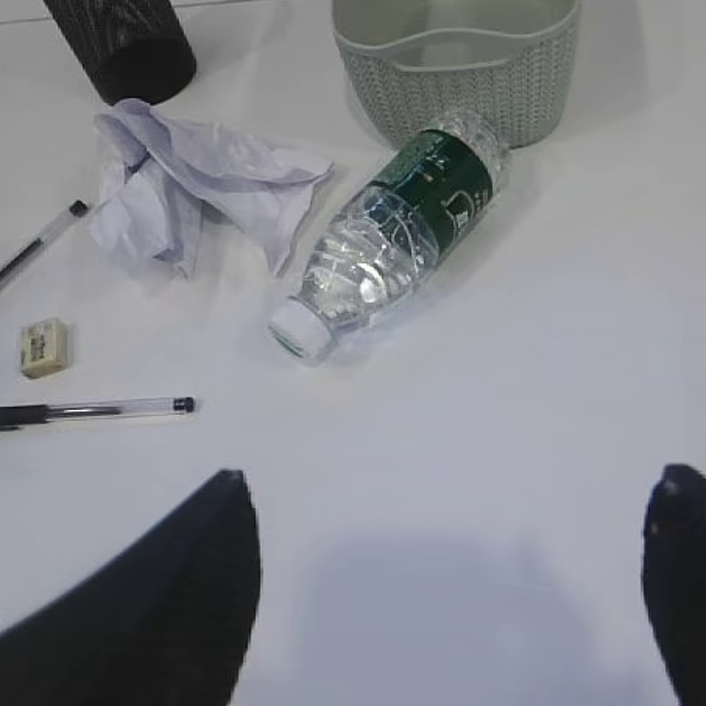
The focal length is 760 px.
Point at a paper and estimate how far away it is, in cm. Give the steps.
Location: (167, 167)
Opposite edges: (174, 267), (219, 125)
Size in pixels = √((219 − 174)² + (267 − 125)²) = 149 px
Actual size ≈ 9.4 cm
Depth = focal length × actual size / size in pixels = 760 × 9.4 / 149 = 47.9 cm
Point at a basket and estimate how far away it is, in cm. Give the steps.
Location: (427, 50)
Opposite edges: (345, 65), (572, 65)
Size in pixels = 572 − 345 = 227 px
Actual size ≈ 13.7 cm
Depth = focal length × actual size / size in pixels = 760 × 13.7 / 227 = 45.9 cm
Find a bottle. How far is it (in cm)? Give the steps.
Location: (393, 234)
Opposite edges: (283, 345), (494, 134)
Size in pixels = √((494 − 283)² + (345 − 134)²) = 298 px
Actual size ≈ 17.6 cm
Depth = focal length × actual size / size in pixels = 760 × 17.6 / 298 = 44.9 cm
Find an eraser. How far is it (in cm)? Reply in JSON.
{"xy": [42, 338], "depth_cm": 45.0}
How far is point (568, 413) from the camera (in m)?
0.39
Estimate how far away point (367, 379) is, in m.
0.42
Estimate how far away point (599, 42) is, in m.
0.56
